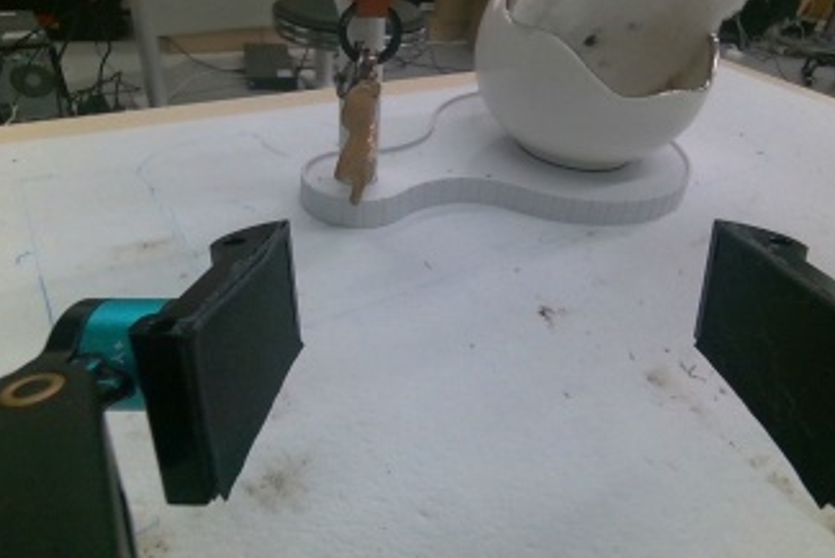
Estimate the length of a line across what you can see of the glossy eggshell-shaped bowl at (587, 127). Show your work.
Actual size ≈ 12.2 cm
Edge pixels: (480, 39), (690, 122)
Size in the image = sqrt((690 - 480)^2 + (122 - 39)^2) = 226 px
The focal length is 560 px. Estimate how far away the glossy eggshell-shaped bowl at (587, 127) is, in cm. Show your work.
Distance from the camera = focal length * actual size / size in the image = 560 * 12.2 / 226 = 30.2 cm
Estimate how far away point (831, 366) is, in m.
0.07
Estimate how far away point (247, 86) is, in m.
2.12
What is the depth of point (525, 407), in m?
0.19
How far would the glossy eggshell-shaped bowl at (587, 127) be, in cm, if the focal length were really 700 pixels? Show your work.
Distance from the camera = focal length * actual size / size in the image = 700 * 12.2 / 226 = 37.8 cm
